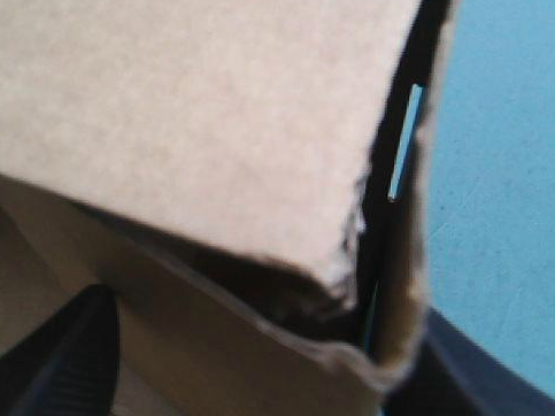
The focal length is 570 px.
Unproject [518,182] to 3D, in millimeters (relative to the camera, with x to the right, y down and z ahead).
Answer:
(117, -13, 286)

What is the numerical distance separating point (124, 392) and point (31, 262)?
84 millimetres

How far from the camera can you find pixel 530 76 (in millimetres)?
314

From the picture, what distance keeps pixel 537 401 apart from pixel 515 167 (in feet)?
0.745

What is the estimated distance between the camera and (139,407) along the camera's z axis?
0.807 feet

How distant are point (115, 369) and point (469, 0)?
1.017 feet

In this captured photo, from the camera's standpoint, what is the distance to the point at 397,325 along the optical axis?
0.360 ft

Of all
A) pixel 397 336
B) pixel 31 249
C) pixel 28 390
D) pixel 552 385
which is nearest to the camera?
pixel 28 390

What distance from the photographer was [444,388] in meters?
0.091

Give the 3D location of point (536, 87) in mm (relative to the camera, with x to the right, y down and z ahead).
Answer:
(137, -64, 310)

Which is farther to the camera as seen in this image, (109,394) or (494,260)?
(494,260)

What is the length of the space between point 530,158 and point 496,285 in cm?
7.1

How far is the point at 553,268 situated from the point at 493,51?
5.04 inches

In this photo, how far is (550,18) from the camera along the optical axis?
330mm

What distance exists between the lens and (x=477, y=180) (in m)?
0.287

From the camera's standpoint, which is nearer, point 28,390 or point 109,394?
point 28,390

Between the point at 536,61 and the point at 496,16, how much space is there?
0.123 feet

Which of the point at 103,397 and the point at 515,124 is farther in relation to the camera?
the point at 515,124

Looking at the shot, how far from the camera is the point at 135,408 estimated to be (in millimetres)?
246

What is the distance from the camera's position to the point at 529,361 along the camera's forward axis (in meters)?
0.248

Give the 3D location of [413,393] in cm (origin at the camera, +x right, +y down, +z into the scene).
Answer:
(2.4, 3.3, 10.4)

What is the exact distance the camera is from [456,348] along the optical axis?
3.80 inches

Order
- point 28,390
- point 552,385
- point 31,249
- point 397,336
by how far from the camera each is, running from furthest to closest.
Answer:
point 31,249 > point 552,385 > point 397,336 > point 28,390
